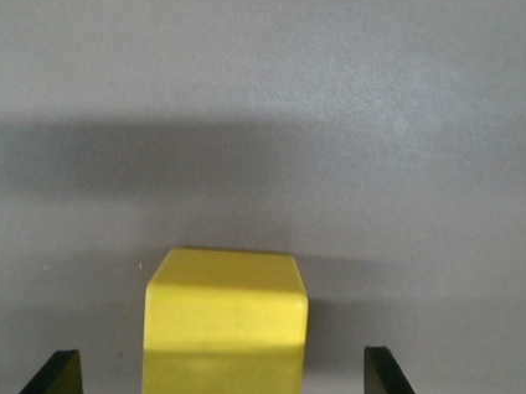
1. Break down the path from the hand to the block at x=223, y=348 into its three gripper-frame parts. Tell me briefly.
Shift 0.0in to the right, 0.4in up and 0.6in back.
